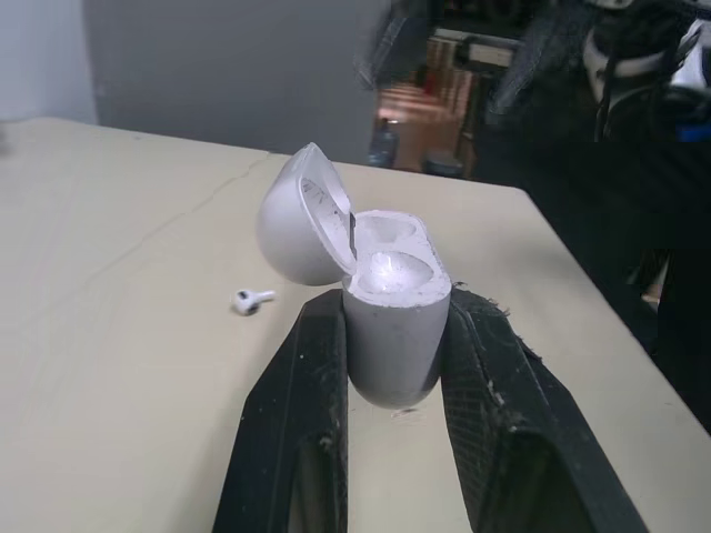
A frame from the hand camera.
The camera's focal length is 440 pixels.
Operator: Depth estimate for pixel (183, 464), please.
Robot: ~18.1 centimeters
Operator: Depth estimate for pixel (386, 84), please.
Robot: ~14.1 centimeters
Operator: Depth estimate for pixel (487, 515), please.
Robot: ~6.6 centimeters
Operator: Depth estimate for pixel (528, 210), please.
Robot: ~63.4 centimeters
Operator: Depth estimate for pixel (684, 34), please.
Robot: ~23.1 centimeters
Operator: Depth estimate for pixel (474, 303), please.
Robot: ~8.3 centimeters
